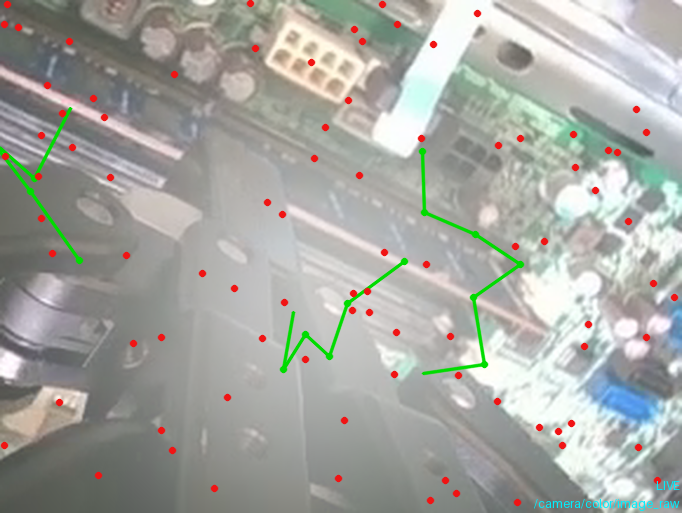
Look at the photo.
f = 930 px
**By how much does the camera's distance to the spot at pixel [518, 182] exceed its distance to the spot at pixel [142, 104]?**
50 mm

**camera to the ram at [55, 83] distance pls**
163 mm

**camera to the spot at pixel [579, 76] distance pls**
223 mm

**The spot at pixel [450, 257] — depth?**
202 mm

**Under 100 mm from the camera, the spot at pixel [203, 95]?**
nope

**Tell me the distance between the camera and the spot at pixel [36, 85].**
160 mm

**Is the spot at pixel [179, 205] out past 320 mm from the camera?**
nope

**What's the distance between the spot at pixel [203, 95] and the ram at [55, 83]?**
33 mm

